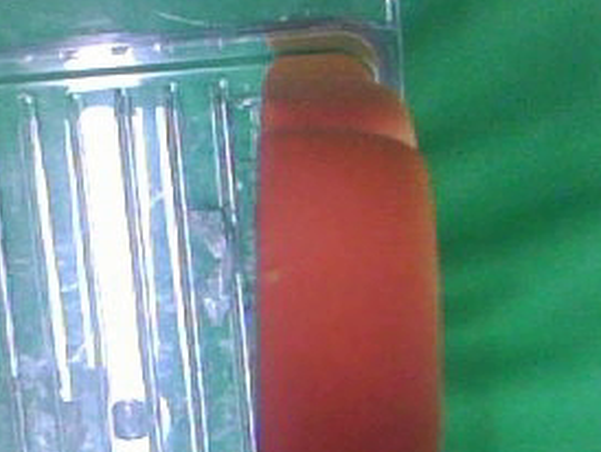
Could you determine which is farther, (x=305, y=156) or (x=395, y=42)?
(x=395, y=42)

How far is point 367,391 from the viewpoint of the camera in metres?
0.10

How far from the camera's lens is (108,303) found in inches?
9.88

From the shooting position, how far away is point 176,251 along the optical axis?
24.8 cm

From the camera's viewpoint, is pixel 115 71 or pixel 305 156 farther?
pixel 115 71

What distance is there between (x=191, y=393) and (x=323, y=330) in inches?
6.04

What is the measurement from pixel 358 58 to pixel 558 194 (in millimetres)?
52

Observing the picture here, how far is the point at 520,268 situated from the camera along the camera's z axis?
0.796 feet

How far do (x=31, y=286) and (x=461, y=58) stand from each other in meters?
0.11

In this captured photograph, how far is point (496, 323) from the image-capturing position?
24.4cm

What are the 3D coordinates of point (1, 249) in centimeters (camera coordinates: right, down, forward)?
(-6.9, 0.5, 25.1)

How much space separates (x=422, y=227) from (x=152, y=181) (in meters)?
0.14

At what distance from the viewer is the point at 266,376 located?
0.348 feet

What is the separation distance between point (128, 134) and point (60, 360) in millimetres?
55

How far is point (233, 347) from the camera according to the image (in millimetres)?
250

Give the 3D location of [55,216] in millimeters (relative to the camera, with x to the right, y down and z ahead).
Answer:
(-56, -2, 249)

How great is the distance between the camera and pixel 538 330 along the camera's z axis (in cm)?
24.4

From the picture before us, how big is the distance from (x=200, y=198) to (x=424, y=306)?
5.67 inches

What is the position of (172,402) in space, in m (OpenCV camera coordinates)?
(-0.030, 0.041, 0.253)

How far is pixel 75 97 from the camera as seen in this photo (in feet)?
0.81

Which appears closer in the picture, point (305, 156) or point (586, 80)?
point (305, 156)
